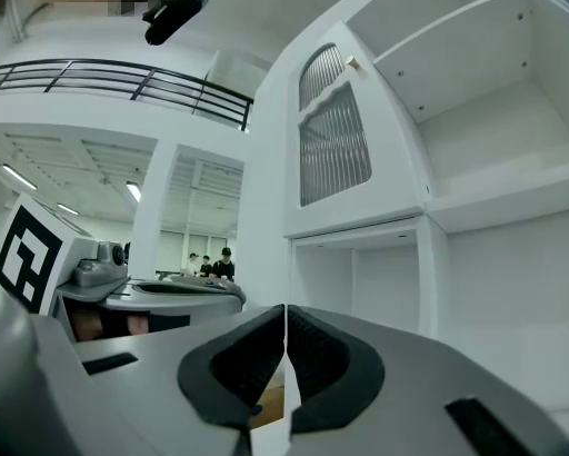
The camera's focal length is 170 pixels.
**what is distance of point <249, 97> to the camera
[a] 9648 mm [b] 4596 mm [c] 2189 mm**
c

**what is distance of the door near <333, 145> to the camera
[a] 196 mm [b] 303 mm**
b

**what is distance of point <297, 70> to the camera
[a] 138 mm [b] 258 mm [c] 74 mm [d] 481 mm**
d

**what is distance of point <368, 221> to the camera
[a] 106 mm [b] 229 mm [c] 493 mm**
b

**what is distance of point <375, 231> to the camera
[a] 494 mm [b] 225 mm**
b

**what is distance of point <378, 95> to the camera
[a] 111 mm [b] 57 mm [c] 213 mm**
c

**If I'm looking through this camera, how far away is point <336, 155>?
[a] 151 mm [b] 295 mm [c] 578 mm**
b

